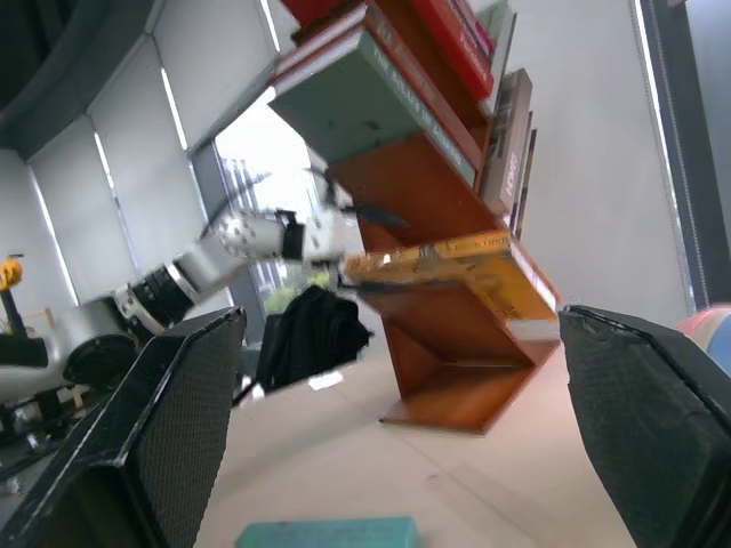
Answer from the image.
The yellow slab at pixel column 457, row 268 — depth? 44.6 cm.
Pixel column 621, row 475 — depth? 7.7 cm.
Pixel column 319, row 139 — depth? 48.2 cm.
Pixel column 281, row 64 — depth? 46.5 cm.
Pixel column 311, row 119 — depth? 46.0 cm.
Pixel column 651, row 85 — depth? 83.4 cm.
